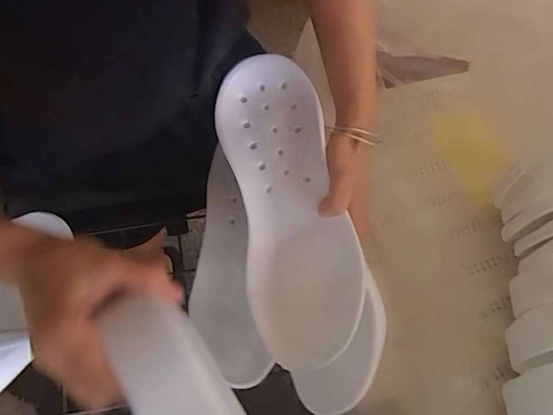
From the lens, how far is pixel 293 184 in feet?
1.37

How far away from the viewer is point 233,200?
0.48 metres

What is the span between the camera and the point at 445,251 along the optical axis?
490 mm

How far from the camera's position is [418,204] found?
50.7 centimetres

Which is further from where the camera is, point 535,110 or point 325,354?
point 535,110

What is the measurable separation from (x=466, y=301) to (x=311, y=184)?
0.23 meters

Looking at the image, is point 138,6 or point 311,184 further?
point 311,184

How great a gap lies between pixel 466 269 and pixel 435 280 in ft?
0.15

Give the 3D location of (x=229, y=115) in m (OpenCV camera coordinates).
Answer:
(-0.046, -0.091, 0.419)

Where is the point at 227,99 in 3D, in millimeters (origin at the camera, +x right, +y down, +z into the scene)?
(-48, -107, 422)

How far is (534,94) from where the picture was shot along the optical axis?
44.0 cm

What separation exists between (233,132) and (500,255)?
341mm

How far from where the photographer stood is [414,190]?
1.698ft

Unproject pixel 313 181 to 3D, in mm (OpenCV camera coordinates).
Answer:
(36, -25, 410)

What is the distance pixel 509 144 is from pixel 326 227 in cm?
23.3

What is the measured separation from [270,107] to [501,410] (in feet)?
1.27

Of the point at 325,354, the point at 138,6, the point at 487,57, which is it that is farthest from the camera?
the point at 487,57

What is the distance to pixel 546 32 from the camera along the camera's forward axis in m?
0.42

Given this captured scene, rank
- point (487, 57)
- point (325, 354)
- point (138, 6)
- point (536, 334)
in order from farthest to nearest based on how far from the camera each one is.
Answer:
point (487, 57), point (536, 334), point (325, 354), point (138, 6)

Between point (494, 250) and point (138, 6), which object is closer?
point (138, 6)

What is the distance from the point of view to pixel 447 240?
0.50 m

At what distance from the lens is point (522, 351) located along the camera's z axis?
0.42 m

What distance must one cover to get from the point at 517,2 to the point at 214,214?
1.259 feet
